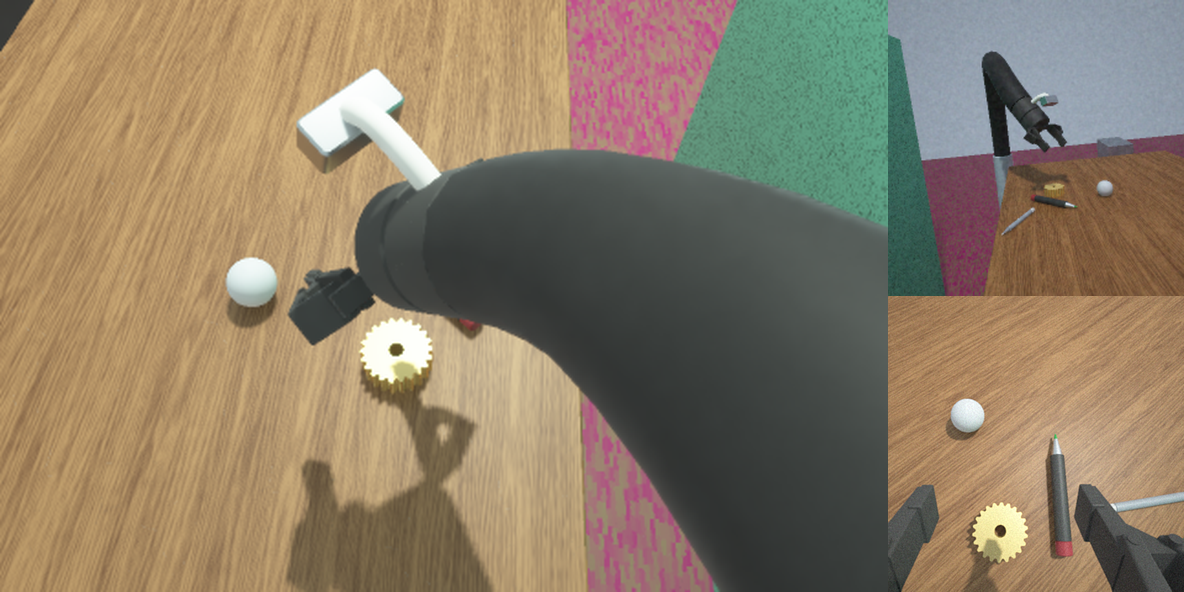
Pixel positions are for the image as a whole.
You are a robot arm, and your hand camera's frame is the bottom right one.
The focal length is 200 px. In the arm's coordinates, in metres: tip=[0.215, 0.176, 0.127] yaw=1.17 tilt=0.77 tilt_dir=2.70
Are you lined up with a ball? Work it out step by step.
Ball: at (967, 416)
Going straight down, the gripper lands at: (1002, 510)
Offset right in the picture ≈ -0.043 m
Offset up in the picture ≈ 0.108 m
Picture right, in the arm's axes = (cos(yaw), sin(yaw)) = (cos(1.17), sin(1.17)) = (0.390, 0.921)
Picture up, in the arm's axes = (-sin(yaw), cos(yaw)) = (-0.921, 0.390)
Move = offset right × picture right + offset up × picture up = -0.043 × (0.390, 0.921) + 0.108 × (-0.921, 0.390) = (-0.116, 0.003) m
Target = tip + move = (0.215, 0.176) + (-0.116, 0.003) = (0.099, 0.179) m
Distance to move = √((-0.116)² + 0.003²) = 0.116 m
Lined up (within 0.02 m)? 0.116 ≥ 0.02, so no
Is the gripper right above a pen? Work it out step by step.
Pen: at (1153, 501)
Going straight down, the gripper lands at: (1002, 510)
Offset right in the picture ≈ 0.186 m
Offset up in the picture ≈ 0.012 m
Picture right, in the arm's axes = (cos(yaw), sin(yaw)) = (cos(1.17), sin(1.17)) = (0.390, 0.921)
Picture up, in the arm's axes = (-sin(yaw), cos(yaw)) = (-0.921, 0.390)
Move = offset right × picture right + offset up × picture up = 0.186 × (0.390, 0.921) + 0.012 × (-0.921, 0.390) = (0.061, 0.176) m
Target = tip + move = (0.215, 0.176) + (0.061, 0.176) = (0.276, 0.352) m
Distance to move = √(0.061² + 0.176²) = 0.186 m
Lined up (within 0.02 m)? 0.186 ≥ 0.02, so no
